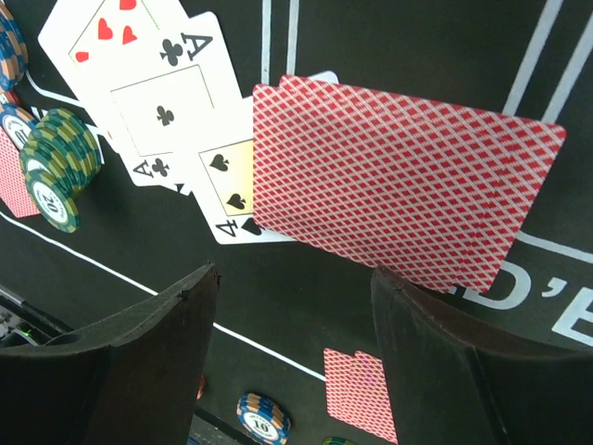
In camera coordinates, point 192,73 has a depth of 143 millimeters.
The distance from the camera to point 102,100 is 175 millimeters.
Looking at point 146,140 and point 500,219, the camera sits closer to point 500,219.
